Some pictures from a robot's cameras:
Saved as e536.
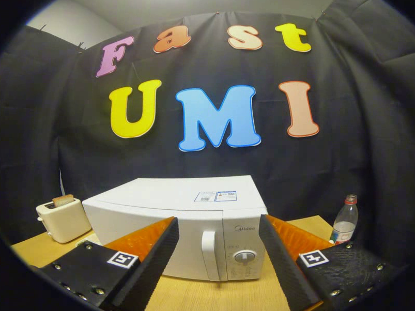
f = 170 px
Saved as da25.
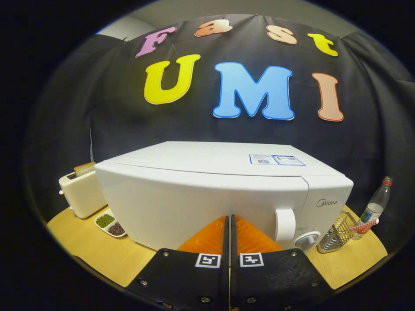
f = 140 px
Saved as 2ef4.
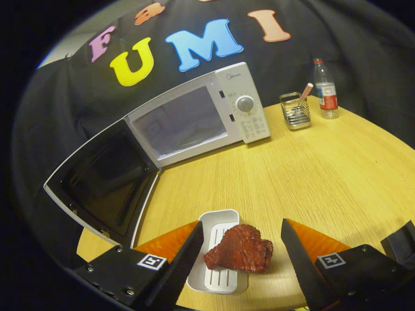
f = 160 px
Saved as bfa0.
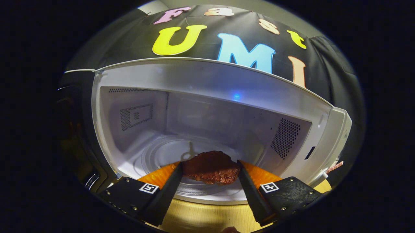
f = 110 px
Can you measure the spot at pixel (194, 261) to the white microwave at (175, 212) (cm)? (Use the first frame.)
The straight-line distance between the spot at pixel (194, 261) and the white microwave at (175, 212) is 12.4 cm.
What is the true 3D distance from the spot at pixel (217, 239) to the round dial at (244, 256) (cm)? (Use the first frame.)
The round dial at (244, 256) lies at a distance from the spot at pixel (217, 239) of about 6.2 cm.
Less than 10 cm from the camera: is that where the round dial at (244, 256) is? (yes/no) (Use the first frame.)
no
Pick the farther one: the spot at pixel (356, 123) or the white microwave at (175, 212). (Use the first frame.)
Seen from the camera, of the spot at pixel (356, 123) and the white microwave at (175, 212) the further one is the spot at pixel (356, 123).
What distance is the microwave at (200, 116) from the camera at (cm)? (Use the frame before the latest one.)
The microwave at (200, 116) lies at roughly 41.7 cm from the camera.
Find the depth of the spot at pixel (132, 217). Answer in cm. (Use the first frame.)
The range from the camera to the spot at pixel (132, 217) is 26.4 cm.
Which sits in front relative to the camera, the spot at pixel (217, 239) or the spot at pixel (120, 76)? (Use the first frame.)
Comparing the spot at pixel (217, 239) and the spot at pixel (120, 76), the smaller distance from the camera belongs to the spot at pixel (217, 239).
